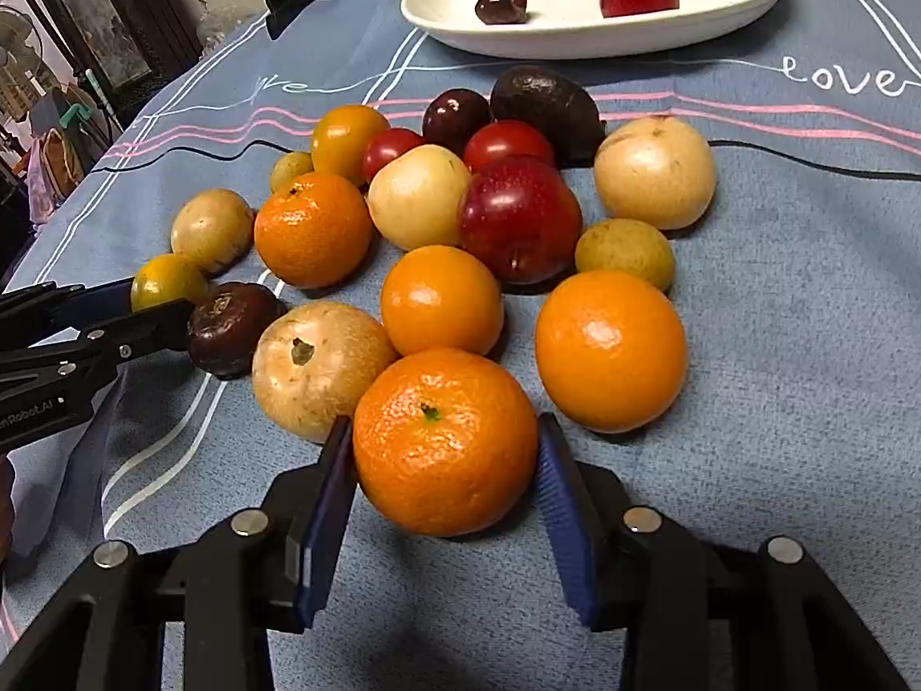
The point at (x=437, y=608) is 0.000 m above the work surface.
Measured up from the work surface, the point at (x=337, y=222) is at 0.020 m.
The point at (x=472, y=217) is 0.024 m above the work surface.
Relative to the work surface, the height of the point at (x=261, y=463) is 0.000 m.
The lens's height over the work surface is 0.119 m.
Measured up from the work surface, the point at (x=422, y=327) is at 0.021 m.
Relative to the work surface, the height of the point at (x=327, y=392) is 0.021 m.
